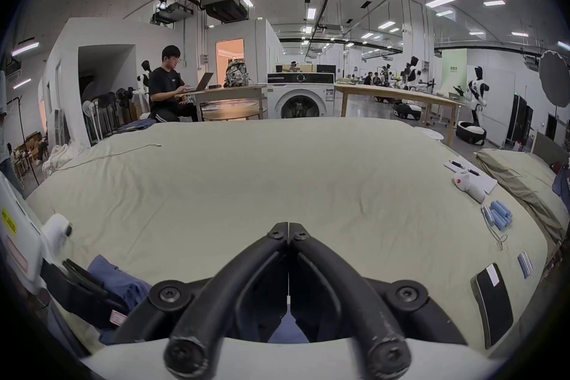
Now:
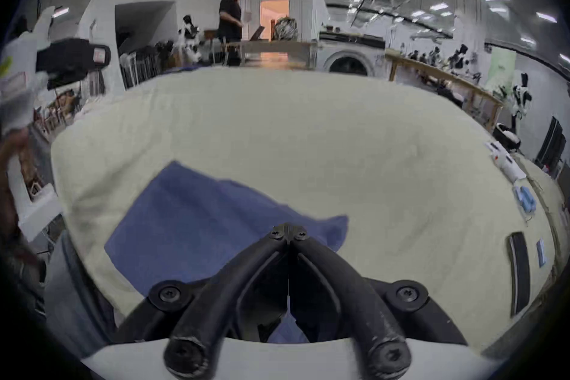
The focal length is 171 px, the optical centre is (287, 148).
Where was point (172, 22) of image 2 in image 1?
[132, 67]
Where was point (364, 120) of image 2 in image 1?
[302, 184]
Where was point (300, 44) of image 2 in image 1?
[251, 89]
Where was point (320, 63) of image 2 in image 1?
[271, 106]
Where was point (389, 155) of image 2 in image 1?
[324, 227]
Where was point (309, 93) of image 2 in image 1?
[250, 155]
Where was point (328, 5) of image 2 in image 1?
[281, 40]
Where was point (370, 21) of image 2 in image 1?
[323, 50]
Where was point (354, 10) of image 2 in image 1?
[307, 42]
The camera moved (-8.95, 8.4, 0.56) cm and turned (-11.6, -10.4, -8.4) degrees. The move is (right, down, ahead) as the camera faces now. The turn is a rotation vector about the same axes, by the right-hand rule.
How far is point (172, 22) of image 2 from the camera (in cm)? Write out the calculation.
Same point in image 1: (132, 67)
Lens distortion: too large to triangulate
Depth ~ 328.9 cm
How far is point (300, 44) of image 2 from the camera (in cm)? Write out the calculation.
Same point in image 1: (251, 89)
Lens distortion: too large to triangulate
Depth ~ 140.1 cm
